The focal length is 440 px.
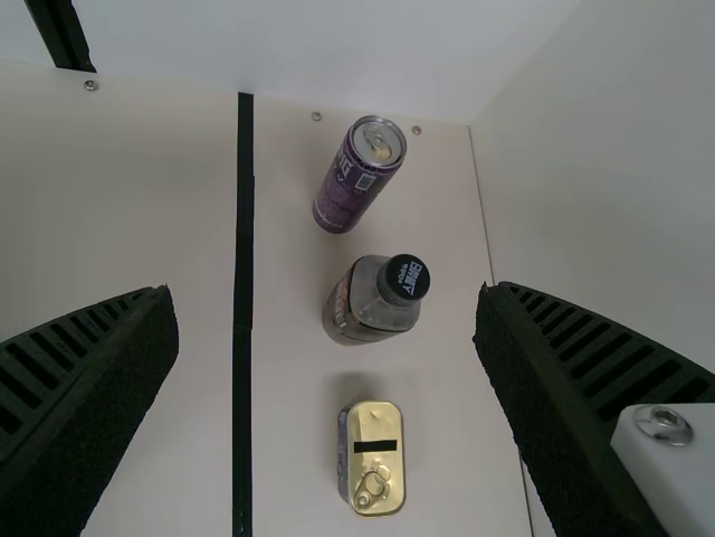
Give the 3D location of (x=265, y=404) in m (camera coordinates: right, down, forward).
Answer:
(-0.093, 0.136, 0.438)

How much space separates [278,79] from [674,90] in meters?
0.40

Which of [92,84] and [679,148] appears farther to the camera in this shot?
[92,84]

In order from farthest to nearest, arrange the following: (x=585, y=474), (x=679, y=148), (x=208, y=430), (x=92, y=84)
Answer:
(x=92, y=84), (x=208, y=430), (x=679, y=148), (x=585, y=474)

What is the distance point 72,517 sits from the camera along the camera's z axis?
69mm

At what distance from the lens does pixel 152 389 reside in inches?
3.90

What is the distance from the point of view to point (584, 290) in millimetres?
435

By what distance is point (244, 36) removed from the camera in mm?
460

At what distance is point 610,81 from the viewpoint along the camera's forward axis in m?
0.41

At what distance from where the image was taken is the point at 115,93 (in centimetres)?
49.0

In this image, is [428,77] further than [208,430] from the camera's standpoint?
Yes

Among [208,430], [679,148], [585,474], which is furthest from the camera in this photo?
[208,430]

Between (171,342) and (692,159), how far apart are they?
1.306ft

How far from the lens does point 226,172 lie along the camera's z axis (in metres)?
0.50

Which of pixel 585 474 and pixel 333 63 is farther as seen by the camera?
pixel 333 63

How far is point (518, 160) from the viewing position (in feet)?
1.75

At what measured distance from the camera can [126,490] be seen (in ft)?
1.25

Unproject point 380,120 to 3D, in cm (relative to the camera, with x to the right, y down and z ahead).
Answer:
(2.0, -13.4, 39.7)

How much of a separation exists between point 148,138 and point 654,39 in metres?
0.50

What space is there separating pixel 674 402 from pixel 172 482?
0.43m

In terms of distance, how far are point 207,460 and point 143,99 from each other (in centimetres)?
39.7

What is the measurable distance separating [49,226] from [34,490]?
1.492 ft

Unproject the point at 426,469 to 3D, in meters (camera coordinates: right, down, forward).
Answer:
(0.072, 0.215, 0.466)
